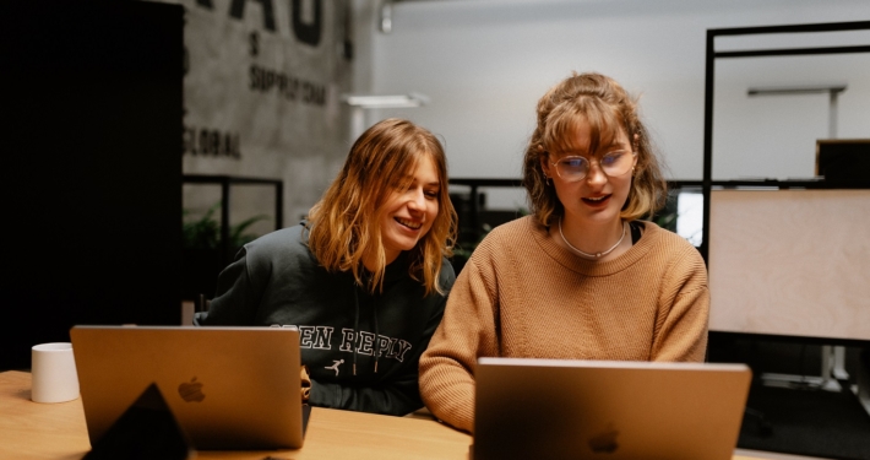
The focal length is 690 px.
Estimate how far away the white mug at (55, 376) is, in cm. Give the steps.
Endpoints: (55, 342), (55, 403)
Real span ≈ 12.5 cm
Span in pixels = 403 - 342 = 61 px
Depth = focal length * real span / span in pixels = 690 * 12.5 / 61 = 141.4 cm
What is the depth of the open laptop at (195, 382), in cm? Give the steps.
Endpoints: (80, 387), (301, 387)
Real span ≈ 34.1 cm
Span in pixels = 301 - 80 = 221 px
Depth = focal length * real span / span in pixels = 690 * 34.1 / 221 = 106.5 cm
